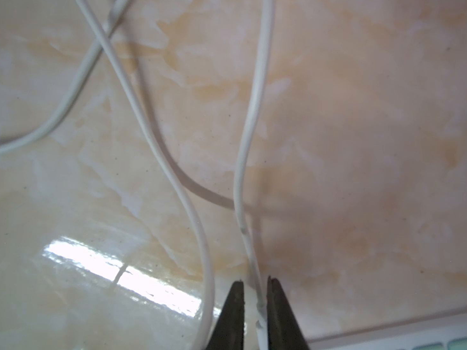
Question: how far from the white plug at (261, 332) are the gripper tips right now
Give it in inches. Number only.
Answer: 1.0

